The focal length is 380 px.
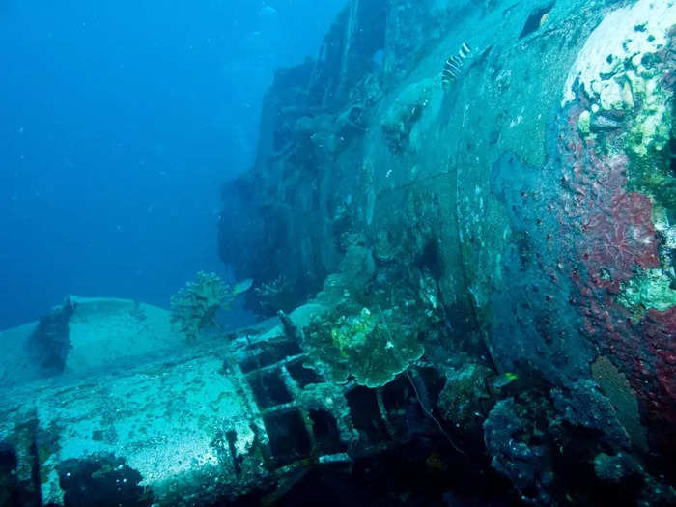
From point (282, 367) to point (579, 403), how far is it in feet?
7.86

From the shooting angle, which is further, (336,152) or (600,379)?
(336,152)

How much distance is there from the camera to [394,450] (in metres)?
3.03

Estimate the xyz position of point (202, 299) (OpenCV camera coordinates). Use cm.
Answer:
(-241, 82, 679)

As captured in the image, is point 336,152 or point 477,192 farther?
point 336,152

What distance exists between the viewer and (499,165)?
2588 millimetres

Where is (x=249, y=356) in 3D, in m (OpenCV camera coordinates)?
(-0.90, 1.05, 3.87)

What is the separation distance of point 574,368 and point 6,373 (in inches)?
403

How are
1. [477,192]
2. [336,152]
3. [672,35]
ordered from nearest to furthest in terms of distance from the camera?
1. [672,35]
2. [477,192]
3. [336,152]

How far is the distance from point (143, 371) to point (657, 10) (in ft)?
14.9

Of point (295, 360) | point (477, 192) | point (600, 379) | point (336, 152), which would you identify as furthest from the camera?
point (336, 152)

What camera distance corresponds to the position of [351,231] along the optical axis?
18.2 feet

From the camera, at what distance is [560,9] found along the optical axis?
2.79 metres

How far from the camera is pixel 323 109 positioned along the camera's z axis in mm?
8852

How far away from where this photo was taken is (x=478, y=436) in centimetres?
275

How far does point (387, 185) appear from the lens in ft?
15.1

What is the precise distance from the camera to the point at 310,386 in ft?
10.7

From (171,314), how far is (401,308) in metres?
5.38

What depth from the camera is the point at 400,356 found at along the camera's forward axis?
3.34 metres

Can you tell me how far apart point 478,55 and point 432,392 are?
3082mm

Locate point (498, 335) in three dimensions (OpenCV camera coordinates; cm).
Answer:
(117, 60, 277)

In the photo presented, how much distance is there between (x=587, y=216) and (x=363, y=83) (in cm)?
660

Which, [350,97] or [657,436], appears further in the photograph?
[350,97]
